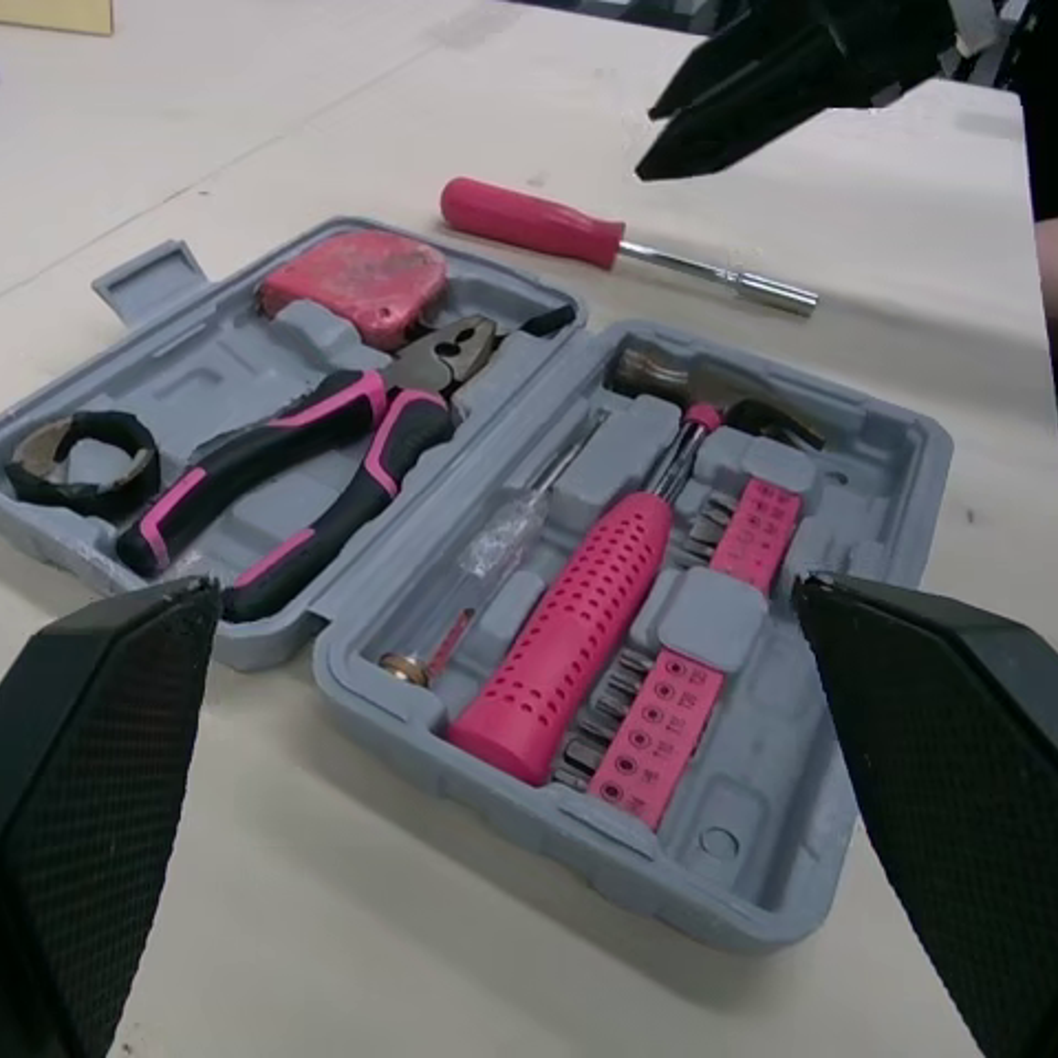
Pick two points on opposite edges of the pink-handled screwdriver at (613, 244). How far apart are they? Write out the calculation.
Real span ≈ 16.9 cm
Edge pixels: (442, 198), (819, 301)
Span in pixels = √((819 − 442)² + (301 − 198)²) = 391 px
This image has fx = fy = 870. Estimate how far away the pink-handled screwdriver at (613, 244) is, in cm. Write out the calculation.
Depth = focal length × real span ÷ span in pixels = 870 × 16.9 ÷ 391 = 37.6 cm
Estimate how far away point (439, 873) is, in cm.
16.8
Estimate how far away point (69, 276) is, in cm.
34.6
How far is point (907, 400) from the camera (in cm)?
30.1
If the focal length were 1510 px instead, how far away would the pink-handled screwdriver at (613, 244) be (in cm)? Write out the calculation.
Depth = focal length × real span ÷ span in pixels = 1510 × 16.9 ÷ 391 = 65.3 cm
